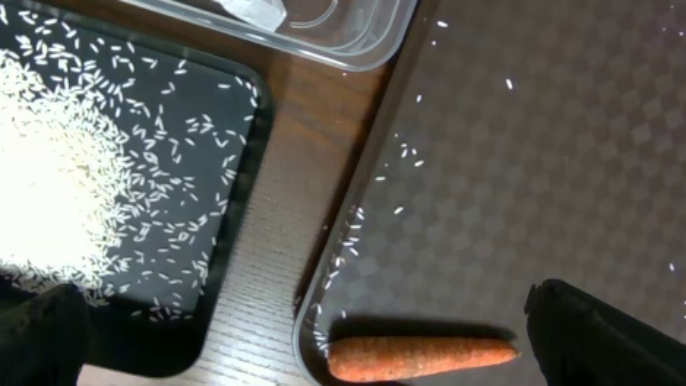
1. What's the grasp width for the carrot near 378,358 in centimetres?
~2.3cm
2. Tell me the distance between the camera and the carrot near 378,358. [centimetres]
~30.8cm
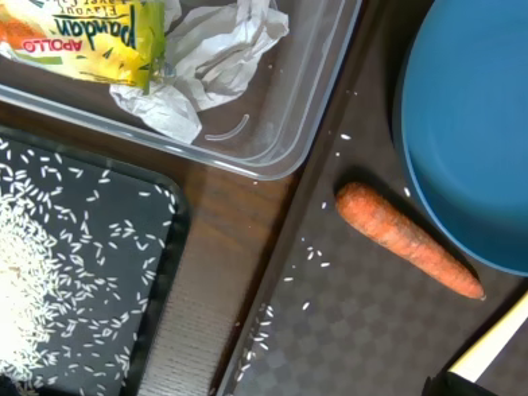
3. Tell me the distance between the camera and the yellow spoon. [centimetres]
~31.4cm
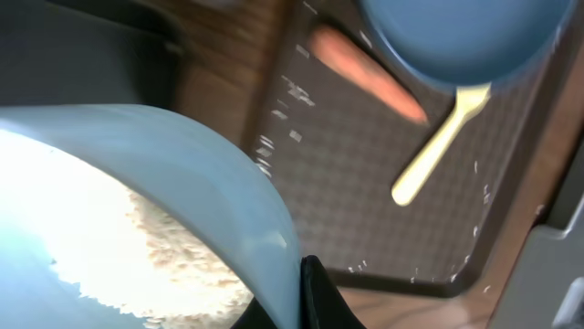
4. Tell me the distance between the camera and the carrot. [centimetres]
~22.7cm
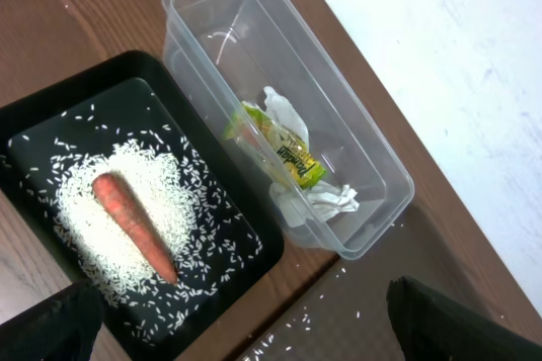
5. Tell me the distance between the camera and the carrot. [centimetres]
~31.8cm
